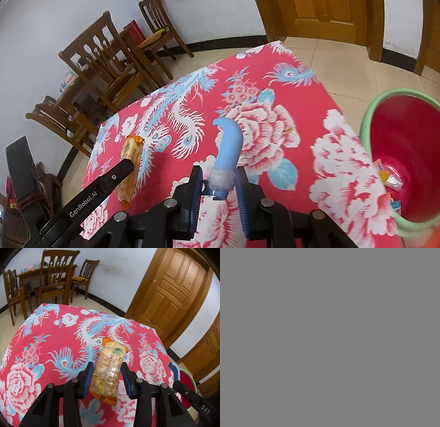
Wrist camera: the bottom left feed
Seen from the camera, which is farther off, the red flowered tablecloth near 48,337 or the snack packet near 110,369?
red flowered tablecloth
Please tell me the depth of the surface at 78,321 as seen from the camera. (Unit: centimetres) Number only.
25.8
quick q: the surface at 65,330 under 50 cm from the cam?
Yes
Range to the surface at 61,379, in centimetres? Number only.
13.5
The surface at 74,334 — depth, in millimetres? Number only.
217
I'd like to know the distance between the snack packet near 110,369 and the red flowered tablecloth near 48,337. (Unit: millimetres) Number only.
179
